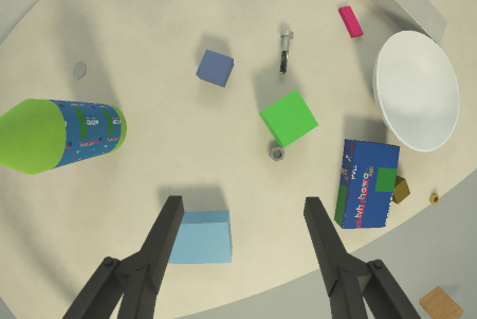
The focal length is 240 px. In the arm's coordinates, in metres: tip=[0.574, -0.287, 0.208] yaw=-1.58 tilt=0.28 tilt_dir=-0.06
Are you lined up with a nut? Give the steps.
Nut: at (281, 154)
Spot straight below the gripper: (242, 163)
Offset right in the image ≈ 0.045 m
Offset up in the image ≈ 0.013 m
Image right, in the arm's axes = (cos(yaw), sin(yaw)) = (cos(-1.58), sin(-1.58)) = (-0.009, -1.000)
Image up, in the arm's axes = (-sin(yaw), cos(yaw)) = (1.000, -0.009)
Move = offset right × image right + offset up × image up = 0.045 × (-0.009, -1.000) + 0.013 × (1.000, -0.009) = (0.013, -0.045) m
New position = tip + move = (0.574, -0.287) + (0.013, -0.045) = (0.587, -0.332) m
Length of the move = √(0.013² + (-0.045)²) = 0.047 m
Lined up (within 0.02 m)? 0.047 ≥ 0.02, so no
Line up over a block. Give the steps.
Block: at (289, 119)
Spot straight below the gripper: (242, 163)
Offset right in the image ≈ 0.046 m
Offset up in the image ≈ 0.052 m
Image right, in the arm's axes = (cos(yaw), sin(yaw)) = (cos(-1.58), sin(-1.58)) = (-0.009, -1.000)
Image up, in the arm's axes = (-sin(yaw), cos(yaw)) = (1.000, -0.009)
Move = offset right × image right + offset up × image up = 0.046 × (-0.009, -1.000) + 0.052 × (1.000, -0.009) = (0.052, -0.046) m
New position = tip + move = (0.574, -0.287) + (0.052, -0.046) = (0.626, -0.333) m
Length of the move = √(0.052² + (-0.046)²) = 0.069 m
Lined up before moving (within 0.02 m)? 0.069 ≥ 0.02, so no
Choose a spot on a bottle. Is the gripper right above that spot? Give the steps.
Bottle: at (44, 135)
Spot straight below the gripper: (242, 163)
Offset right in the image ≈ -0.147 m
Offset up in the image ≈ 0.047 m
Image right, in the arm's axes = (cos(yaw), sin(yaw)) = (cos(-1.58), sin(-1.58)) = (-0.009, -1.000)
Image up, in the arm's axes = (-sin(yaw), cos(yaw)) = (1.000, -0.009)
Move = offset right × image right + offset up × image up = -0.147 × (-0.009, -1.000) + 0.047 × (1.000, -0.009) = (0.048, 0.147) m
New position = tip + move = (0.574, -0.287) + (0.048, 0.147) = (0.622, -0.140) m
Length of the move = √(0.048² + 0.147²) = 0.155 m
Lined up (within 0.02 m)? 0.155 ≥ 0.02, so no
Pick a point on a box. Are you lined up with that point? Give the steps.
Box: at (366, 184)
Spot straight below the gripper: (242, 163)
Offset right in the image ≈ 0.147 m
Offset up in the image ≈ -0.018 m
Image right, in the arm's axes = (cos(yaw), sin(yaw)) = (cos(-1.58), sin(-1.58)) = (-0.009, -1.000)
Image up, in the arm's axes = (-sin(yaw), cos(yaw)) = (1.000, -0.009)
Move = offset right × image right + offset up × image up = 0.147 × (-0.009, -1.000) + (-0.018) × (1.000, -0.009) = (-0.019, -0.147) m
New position = tip + move = (0.574, -0.287) + (-0.019, -0.147) = (0.555, -0.434) m
Length of the move = √((-0.019)² + (-0.147)²) = 0.148 m
Lined up (within 0.02 m)? 0.148 ≥ 0.02, so no
